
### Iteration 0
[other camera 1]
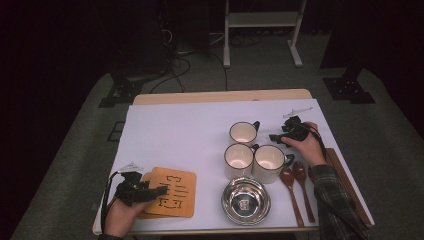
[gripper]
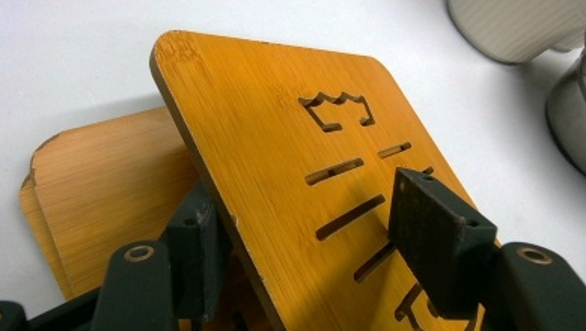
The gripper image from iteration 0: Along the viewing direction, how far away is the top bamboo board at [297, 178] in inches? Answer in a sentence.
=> Looking through the camera, the top bamboo board at [297, 178] is about 3.3 in away.

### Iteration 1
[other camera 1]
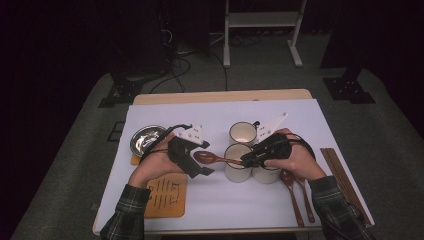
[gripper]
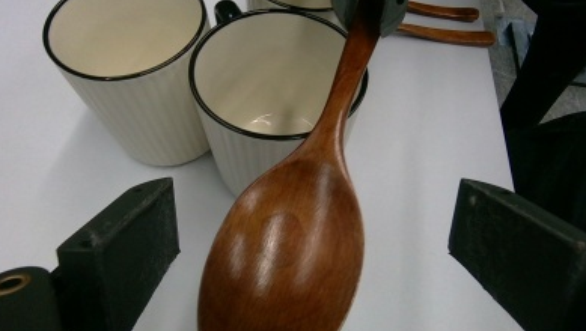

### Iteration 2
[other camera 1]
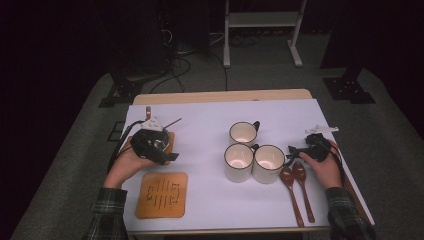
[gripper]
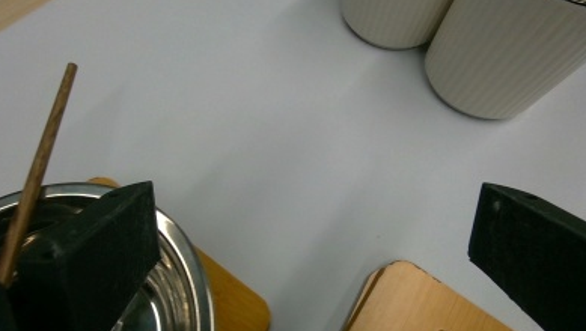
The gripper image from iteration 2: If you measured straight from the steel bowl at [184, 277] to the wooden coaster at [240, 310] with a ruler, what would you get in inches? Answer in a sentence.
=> In the real scene, the steel bowl at [184, 277] and the wooden coaster at [240, 310] are separated by 1.9 in, point to point.
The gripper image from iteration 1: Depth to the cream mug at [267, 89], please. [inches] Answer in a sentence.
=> Relative to the camera, the cream mug at [267, 89] sits at a depth of 9.1 in.
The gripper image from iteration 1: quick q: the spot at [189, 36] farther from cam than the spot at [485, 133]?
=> Nope
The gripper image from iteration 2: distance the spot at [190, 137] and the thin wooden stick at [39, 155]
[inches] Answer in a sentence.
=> Measured in 3D, the distance from the spot at [190, 137] to the thin wooden stick at [39, 155] is 3.5 in.
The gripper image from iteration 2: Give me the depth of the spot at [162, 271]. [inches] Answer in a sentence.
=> Looking through the camera, the spot at [162, 271] is about 5.8 in away.
